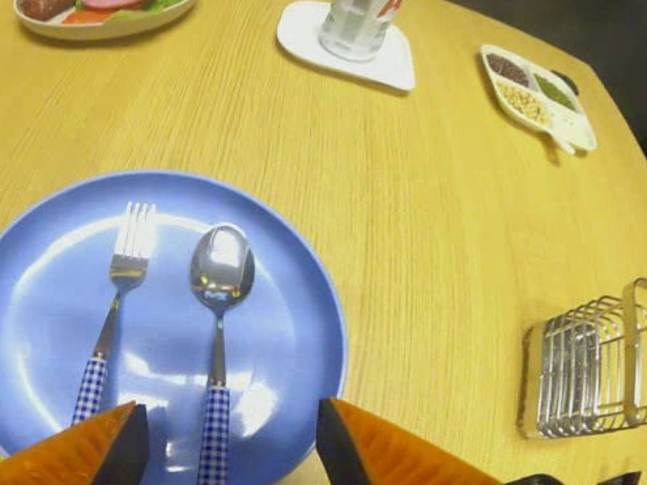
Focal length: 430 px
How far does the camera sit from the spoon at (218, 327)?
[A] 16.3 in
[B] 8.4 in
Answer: [B] 8.4 in
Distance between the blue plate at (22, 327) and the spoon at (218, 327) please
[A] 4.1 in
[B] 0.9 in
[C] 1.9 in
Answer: [A] 4.1 in
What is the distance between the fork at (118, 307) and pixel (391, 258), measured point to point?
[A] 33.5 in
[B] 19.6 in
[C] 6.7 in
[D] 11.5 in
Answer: [C] 6.7 in
